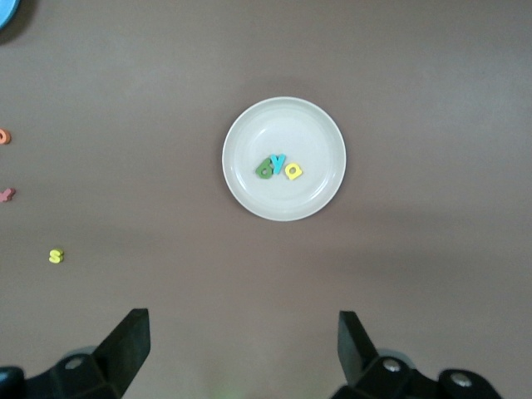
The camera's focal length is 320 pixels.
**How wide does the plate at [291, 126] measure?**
19.8 centimeters

